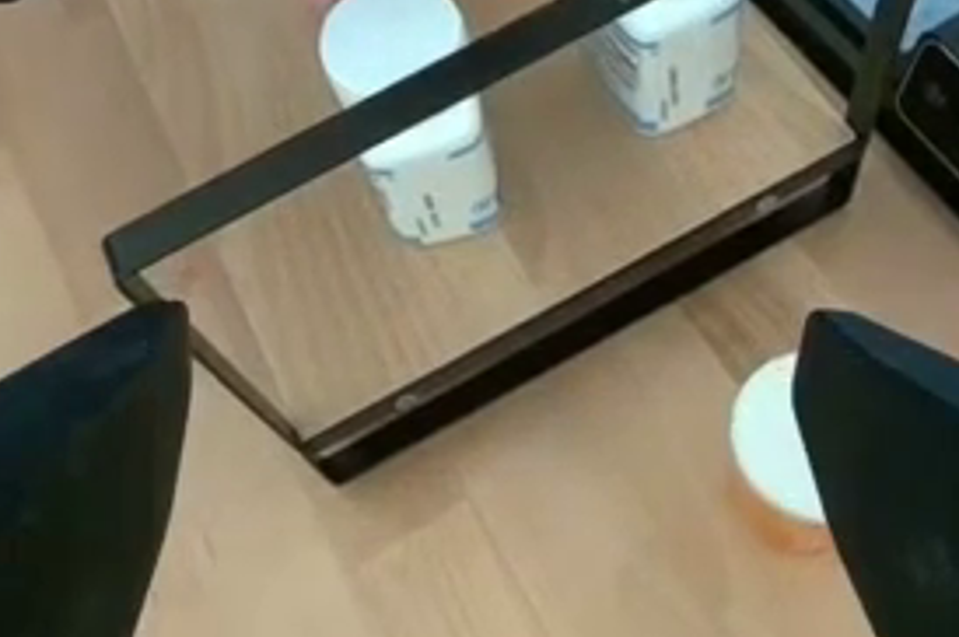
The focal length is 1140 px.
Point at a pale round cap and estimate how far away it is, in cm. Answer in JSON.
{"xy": [761, 432], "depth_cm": 29.9}
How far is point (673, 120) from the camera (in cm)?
36.2
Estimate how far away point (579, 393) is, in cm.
38.0
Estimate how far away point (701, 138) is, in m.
0.365
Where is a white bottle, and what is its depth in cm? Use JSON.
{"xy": [670, 50], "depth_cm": 32.5}
